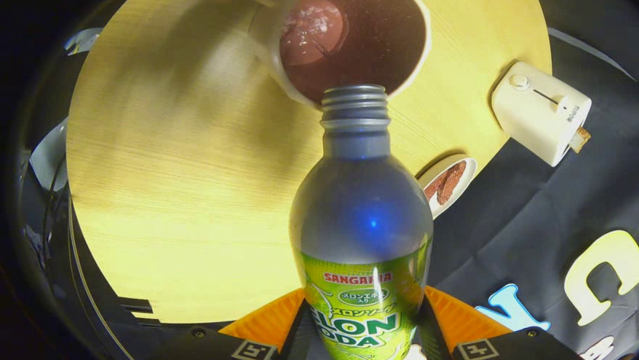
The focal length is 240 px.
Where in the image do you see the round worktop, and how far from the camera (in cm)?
[171,199], 27.4 cm

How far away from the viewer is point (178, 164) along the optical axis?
0.250 meters

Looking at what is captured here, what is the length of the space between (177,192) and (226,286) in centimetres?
29.7

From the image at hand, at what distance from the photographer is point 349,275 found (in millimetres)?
82

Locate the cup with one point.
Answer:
[346,39]

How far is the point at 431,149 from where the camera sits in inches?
15.40

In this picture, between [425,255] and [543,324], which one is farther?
[543,324]

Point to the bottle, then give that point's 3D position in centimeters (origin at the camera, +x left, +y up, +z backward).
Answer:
[360,213], at (-1.4, -1.3, -8.0)

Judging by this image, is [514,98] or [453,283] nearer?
[514,98]

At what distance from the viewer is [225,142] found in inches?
10.18

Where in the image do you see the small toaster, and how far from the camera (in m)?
[538, 112], 0.259 m

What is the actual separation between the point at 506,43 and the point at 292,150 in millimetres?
434

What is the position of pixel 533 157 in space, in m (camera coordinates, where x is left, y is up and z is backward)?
(-0.598, 0.090, -0.473)

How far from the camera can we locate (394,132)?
1.098 ft

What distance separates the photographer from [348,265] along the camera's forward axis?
0.081 meters

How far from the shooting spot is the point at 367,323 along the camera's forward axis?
0.089m

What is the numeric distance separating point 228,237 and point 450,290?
0.654m

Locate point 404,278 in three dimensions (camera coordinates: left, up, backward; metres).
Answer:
(-0.033, -0.045, -0.083)

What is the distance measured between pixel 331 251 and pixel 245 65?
22.1 cm

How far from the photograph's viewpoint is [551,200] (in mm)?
417

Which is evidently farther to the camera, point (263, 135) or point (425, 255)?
point (263, 135)
